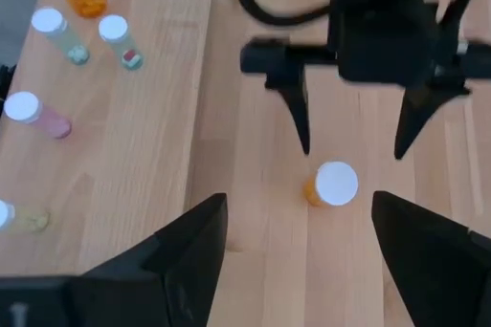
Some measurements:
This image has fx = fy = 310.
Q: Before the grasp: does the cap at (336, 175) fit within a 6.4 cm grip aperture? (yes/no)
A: Yes
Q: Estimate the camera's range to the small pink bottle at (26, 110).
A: 26.3 cm
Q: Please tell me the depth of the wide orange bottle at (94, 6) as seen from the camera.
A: 35.1 cm
